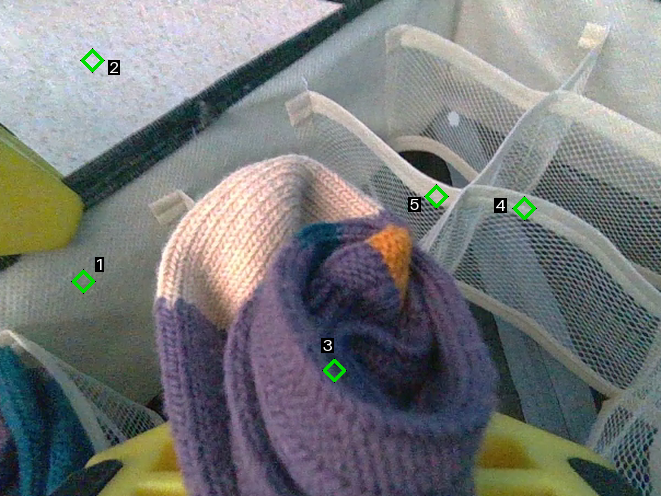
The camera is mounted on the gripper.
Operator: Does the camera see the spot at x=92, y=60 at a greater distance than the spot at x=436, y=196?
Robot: yes
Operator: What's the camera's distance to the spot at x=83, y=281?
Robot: 12.7 centimetres
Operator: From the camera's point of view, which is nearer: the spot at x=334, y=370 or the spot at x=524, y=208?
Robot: the spot at x=334, y=370
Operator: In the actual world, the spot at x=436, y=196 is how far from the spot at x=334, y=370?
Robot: 10.0 centimetres
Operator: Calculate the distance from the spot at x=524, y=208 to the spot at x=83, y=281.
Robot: 13.5 centimetres
